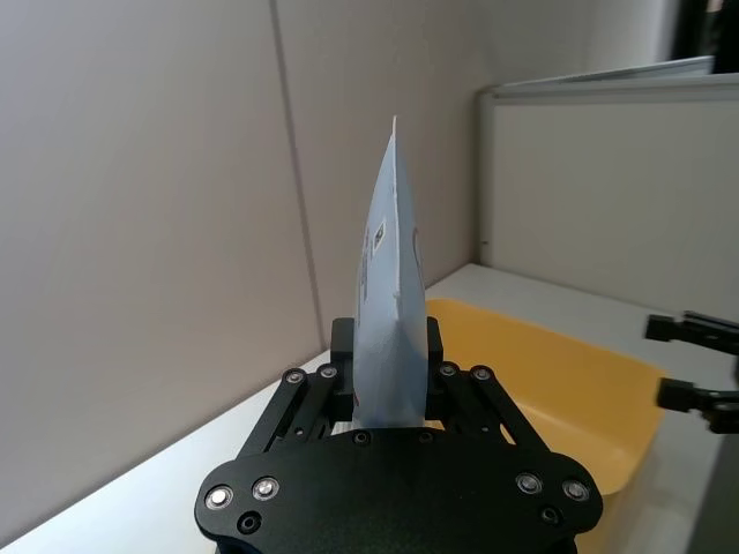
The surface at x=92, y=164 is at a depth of 38.3 centimetres.
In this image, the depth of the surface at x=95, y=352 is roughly 42.8 centimetres.
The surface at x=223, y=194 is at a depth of 48.9 centimetres.
